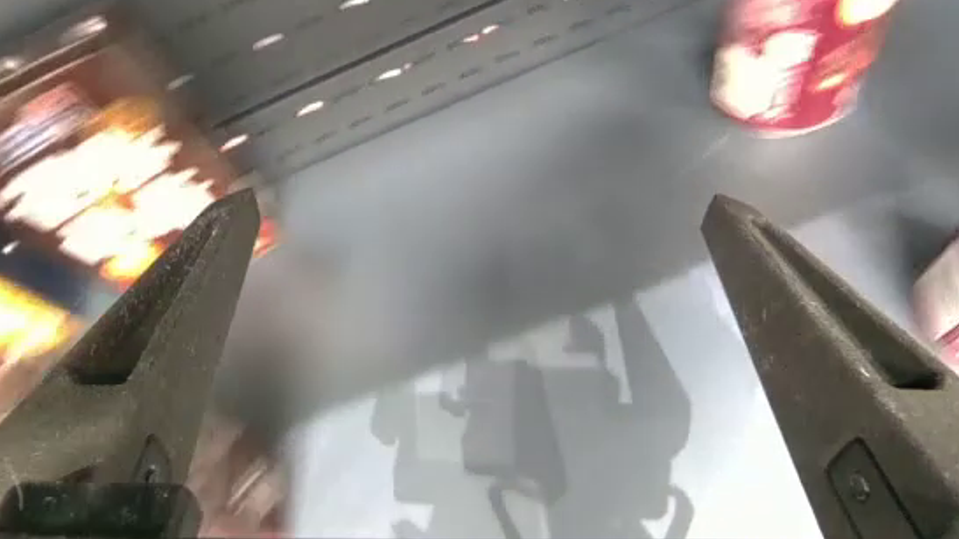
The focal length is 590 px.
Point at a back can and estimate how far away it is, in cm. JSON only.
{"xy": [803, 9], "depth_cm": 23.5}
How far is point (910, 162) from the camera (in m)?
0.274
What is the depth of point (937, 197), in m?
0.263
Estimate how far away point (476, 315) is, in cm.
28.5
